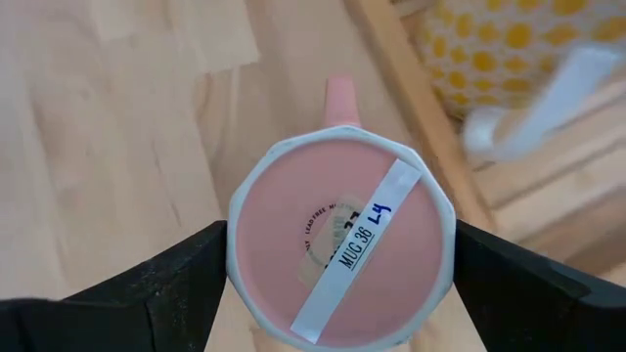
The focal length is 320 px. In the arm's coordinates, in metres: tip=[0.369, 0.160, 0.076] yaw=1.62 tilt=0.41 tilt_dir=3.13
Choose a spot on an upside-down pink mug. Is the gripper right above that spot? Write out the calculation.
Upside-down pink mug: at (336, 248)
Going straight down, the gripper lands at: (341, 232)
Error right in the picture ≈ -0.003 m
Error up in the picture ≈ -0.003 m
Picture right, in the arm's axes = (cos(yaw), sin(yaw)) = (cos(1.62), sin(1.62)) = (-0.049, 0.999)
Picture up, in the arm's axes = (-sin(yaw), cos(yaw)) = (-0.999, -0.049)
Move = error right × picture right + error up × picture up = -0.003 × (-0.049, 0.999) + (-0.003) × (-0.999, -0.049) = (0.003, -0.003) m
New position = tip + move = (0.369, 0.160) + (0.003, -0.003) = (0.372, 0.157) m
Length of the move = √(0.003² + (-0.003)²) = 0.004 m
Lined up (within 0.02 m)? 0.004 < 0.02, so yes
